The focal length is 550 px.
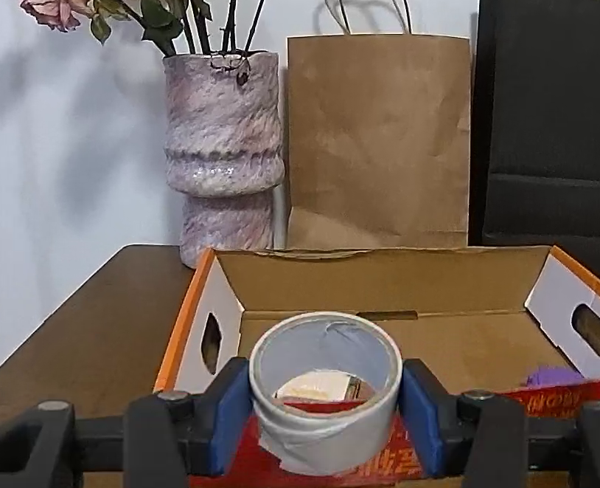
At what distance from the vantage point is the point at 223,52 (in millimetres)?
527

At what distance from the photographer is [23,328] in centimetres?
82.1

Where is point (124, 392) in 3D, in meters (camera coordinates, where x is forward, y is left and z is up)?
(0.398, 0.135, -0.114)

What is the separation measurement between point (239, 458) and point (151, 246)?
45.6cm

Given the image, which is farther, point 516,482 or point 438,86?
point 438,86

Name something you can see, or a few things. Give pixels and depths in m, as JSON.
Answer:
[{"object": "red cardboard box", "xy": [192, 327], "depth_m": 0.367}, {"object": "brown paper bag", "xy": [379, 142], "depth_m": 0.591}, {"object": "black bag", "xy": [590, 150], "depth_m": 0.521}]

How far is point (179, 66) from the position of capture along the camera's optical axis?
1.749ft

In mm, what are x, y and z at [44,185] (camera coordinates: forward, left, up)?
(732, 370, 82)

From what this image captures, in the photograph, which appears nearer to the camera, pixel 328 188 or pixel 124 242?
pixel 328 188

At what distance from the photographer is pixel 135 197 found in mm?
721

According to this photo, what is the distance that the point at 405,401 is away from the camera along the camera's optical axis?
0.134 m

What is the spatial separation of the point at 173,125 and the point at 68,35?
9.96 inches

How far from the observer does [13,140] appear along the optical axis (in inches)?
28.12

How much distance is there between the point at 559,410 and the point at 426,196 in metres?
0.342

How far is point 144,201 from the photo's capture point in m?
0.722

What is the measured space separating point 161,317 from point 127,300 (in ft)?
0.184

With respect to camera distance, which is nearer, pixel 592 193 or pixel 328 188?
pixel 592 193

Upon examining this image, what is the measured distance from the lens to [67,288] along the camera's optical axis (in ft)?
2.571
